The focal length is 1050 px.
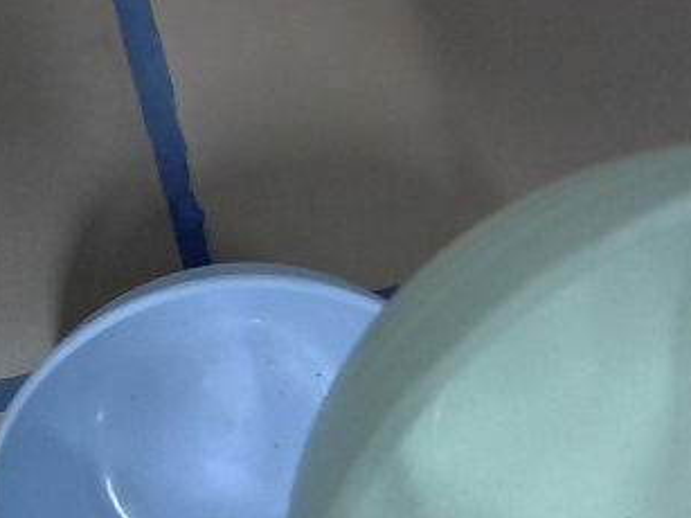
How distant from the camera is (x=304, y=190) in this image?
0.964ft

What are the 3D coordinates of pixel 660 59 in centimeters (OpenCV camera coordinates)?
(8.5, -5.4, 29.7)

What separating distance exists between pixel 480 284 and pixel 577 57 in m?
0.163

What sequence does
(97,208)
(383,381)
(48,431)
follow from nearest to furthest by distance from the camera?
1. (383,381)
2. (48,431)
3. (97,208)

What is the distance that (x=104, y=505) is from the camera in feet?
0.957

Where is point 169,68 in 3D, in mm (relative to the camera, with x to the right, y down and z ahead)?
(-47, -51, 277)

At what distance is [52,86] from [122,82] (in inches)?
0.74

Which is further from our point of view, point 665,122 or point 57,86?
point 665,122

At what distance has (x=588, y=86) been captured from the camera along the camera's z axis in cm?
29.6

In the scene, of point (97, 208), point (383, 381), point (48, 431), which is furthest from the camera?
point (97, 208)

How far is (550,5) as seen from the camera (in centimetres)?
28.7

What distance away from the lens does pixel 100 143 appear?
281 mm

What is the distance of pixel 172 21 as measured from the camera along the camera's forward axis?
0.273 metres

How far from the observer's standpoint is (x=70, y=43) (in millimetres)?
271

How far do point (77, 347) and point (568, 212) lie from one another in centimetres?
13.4

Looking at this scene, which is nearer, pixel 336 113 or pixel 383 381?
pixel 383 381

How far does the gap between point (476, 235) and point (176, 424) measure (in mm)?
157

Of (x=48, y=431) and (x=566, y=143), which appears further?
(x=566, y=143)

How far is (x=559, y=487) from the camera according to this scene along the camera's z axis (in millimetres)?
196

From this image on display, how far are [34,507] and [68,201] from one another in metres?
0.083

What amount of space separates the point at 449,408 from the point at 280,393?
0.121 meters

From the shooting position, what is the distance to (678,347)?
0.185 m

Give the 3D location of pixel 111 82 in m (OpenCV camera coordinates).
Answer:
(-0.063, -0.048, 0.276)
